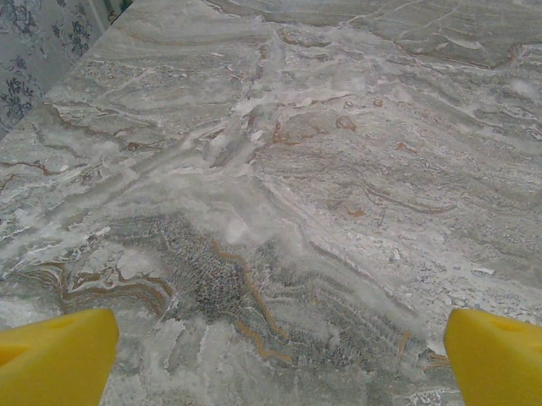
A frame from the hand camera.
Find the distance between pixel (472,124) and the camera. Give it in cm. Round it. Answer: In this image, the depth of pixel (472,124) is roughly 22 cm.
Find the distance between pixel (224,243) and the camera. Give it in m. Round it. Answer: Pixel (224,243) appears at a camera distance of 0.17 m.
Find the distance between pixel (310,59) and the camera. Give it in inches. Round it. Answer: In this image, the depth of pixel (310,59) is roughly 11 in.
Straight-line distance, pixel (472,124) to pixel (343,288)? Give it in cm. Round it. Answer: The vector from pixel (472,124) to pixel (343,288) has a length of 15 cm.
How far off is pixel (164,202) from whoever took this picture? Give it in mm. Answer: The estimated depth of pixel (164,202) from the camera is 191 mm.
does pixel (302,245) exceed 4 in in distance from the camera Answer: yes
